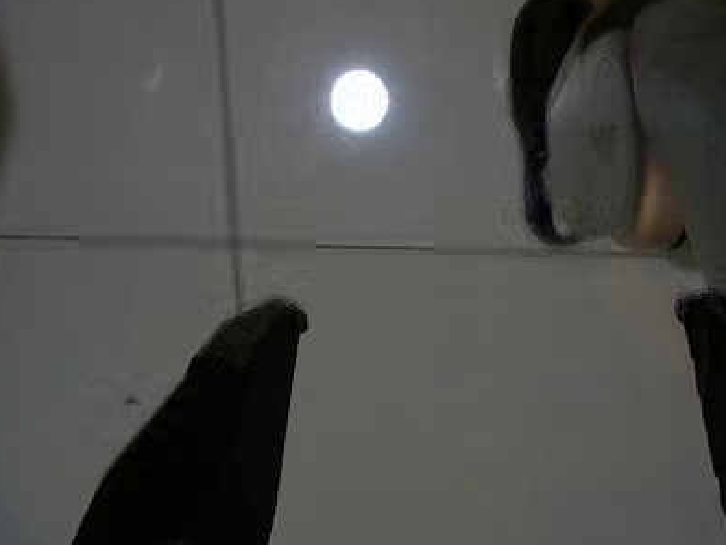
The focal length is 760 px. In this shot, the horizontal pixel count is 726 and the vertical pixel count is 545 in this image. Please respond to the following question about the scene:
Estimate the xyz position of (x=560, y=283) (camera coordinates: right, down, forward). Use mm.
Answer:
(162, 9, 606)

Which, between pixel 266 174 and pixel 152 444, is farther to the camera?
pixel 266 174

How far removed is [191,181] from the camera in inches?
23.89

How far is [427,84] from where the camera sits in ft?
1.829

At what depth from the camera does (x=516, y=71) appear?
53.8cm

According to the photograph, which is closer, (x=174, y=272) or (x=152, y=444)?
(x=152, y=444)

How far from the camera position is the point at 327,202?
1.977 feet

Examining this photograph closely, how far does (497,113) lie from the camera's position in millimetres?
559

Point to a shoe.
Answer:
[584, 126]

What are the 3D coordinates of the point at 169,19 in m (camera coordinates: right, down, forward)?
(-0.141, -0.186, 0.560)

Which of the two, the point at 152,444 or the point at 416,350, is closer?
the point at 152,444

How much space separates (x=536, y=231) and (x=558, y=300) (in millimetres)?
62

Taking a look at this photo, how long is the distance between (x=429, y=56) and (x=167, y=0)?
195 millimetres

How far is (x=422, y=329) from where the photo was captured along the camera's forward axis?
634 millimetres

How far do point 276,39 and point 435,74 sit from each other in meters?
0.120

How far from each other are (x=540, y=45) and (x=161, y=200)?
0.317m

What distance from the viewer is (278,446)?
98 mm

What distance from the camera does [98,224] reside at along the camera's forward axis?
0.623 meters
